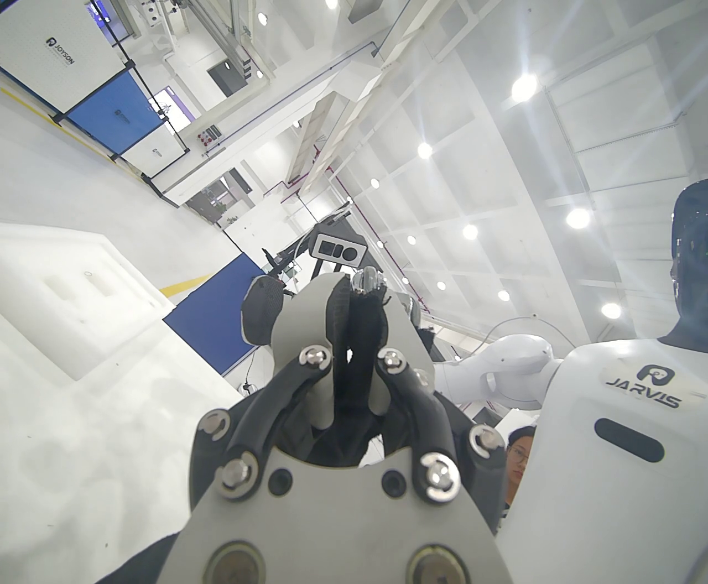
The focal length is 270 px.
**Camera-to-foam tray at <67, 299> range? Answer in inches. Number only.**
12.3

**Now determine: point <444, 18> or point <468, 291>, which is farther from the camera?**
point <468, 291>

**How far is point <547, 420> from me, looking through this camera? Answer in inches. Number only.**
13.9

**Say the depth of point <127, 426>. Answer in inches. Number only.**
11.9

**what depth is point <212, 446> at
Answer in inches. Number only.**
2.7

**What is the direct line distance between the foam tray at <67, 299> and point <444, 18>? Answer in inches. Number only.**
153.9

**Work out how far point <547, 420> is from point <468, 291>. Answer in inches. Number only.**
212.9

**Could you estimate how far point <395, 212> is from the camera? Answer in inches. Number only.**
221.1

